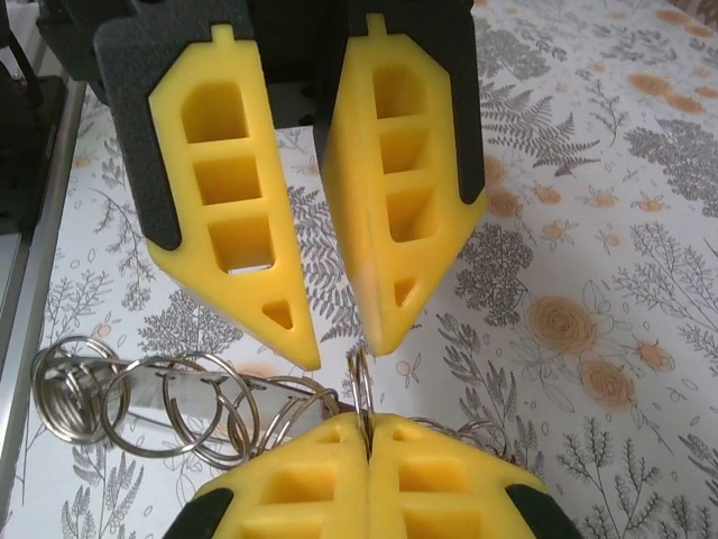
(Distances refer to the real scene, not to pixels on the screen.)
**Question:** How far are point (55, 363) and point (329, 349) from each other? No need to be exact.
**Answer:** about 15cm

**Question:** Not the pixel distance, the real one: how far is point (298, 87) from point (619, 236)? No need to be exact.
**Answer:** about 28cm

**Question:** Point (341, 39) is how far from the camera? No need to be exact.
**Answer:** about 9cm

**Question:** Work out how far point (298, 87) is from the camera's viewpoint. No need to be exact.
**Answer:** about 12cm

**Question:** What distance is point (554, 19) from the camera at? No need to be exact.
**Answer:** about 53cm

